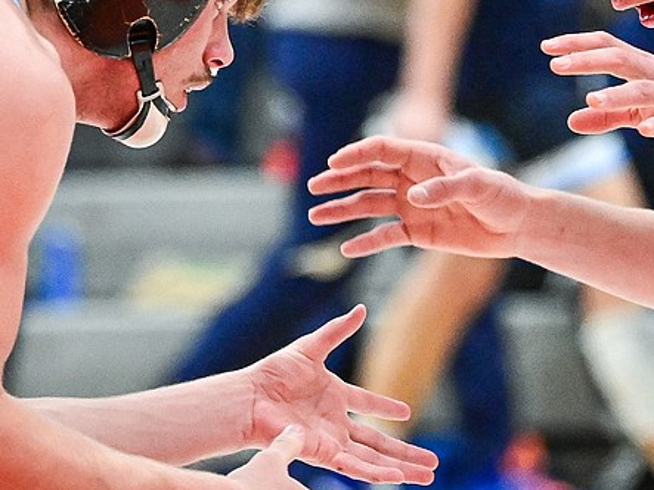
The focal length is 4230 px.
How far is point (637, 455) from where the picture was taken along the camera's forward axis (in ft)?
40.6

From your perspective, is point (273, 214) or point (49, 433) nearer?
point (49, 433)

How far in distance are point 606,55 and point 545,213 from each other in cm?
110

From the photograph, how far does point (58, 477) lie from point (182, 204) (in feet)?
32.4

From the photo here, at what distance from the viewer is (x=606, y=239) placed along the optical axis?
19.8ft

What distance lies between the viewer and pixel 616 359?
11270 millimetres

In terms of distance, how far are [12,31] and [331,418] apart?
112 cm

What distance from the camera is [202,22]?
5136 millimetres

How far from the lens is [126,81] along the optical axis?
5.17 meters

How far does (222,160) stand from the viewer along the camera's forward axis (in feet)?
49.7

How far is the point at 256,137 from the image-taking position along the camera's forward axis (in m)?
15.5

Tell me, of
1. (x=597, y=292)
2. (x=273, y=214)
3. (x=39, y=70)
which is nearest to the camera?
(x=39, y=70)

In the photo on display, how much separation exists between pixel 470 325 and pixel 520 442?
3.01ft

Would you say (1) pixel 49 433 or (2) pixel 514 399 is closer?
(1) pixel 49 433

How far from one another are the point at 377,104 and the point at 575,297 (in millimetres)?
1522

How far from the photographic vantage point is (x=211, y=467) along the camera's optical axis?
38.3 feet

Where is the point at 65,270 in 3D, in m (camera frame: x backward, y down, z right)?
(-14.00, 0.09, -0.86)

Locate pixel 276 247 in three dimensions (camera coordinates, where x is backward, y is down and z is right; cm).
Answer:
(-1132, 1, -13)

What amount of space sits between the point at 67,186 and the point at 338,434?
9.38 metres

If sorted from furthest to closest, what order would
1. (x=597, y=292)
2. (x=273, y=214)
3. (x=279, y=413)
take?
(x=273, y=214), (x=597, y=292), (x=279, y=413)

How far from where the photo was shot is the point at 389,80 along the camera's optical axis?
11.6 m

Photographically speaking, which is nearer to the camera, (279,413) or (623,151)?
(279,413)

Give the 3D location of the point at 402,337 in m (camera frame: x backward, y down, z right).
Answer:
(-10.88, 0.24, 0.19)
